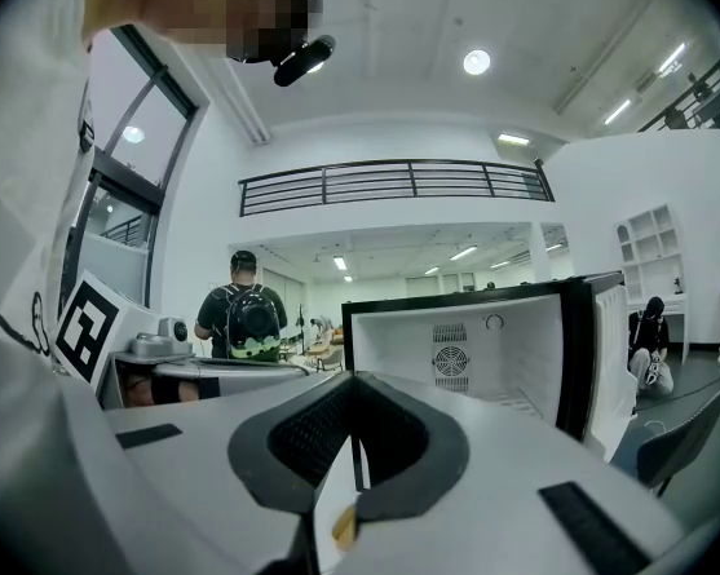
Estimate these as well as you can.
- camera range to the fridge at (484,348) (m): 0.46
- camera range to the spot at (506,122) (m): 2.71
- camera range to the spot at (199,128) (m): 1.78
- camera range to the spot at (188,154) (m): 1.73
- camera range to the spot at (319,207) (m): 2.87
